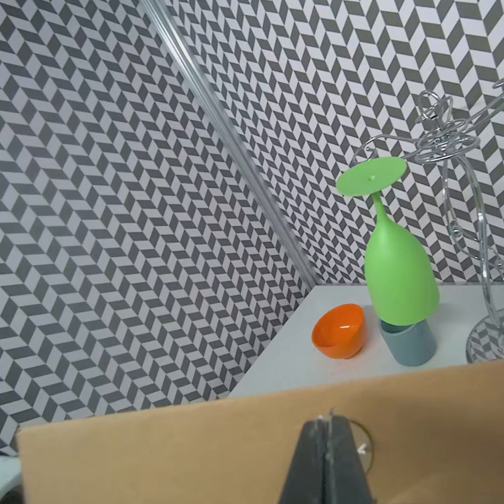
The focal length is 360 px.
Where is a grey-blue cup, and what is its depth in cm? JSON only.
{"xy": [409, 341], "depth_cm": 55.3}
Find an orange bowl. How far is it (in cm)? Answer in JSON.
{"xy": [338, 347], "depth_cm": 63.3}
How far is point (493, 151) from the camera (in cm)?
53.6
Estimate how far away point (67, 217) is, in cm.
62.0
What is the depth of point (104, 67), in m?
0.679
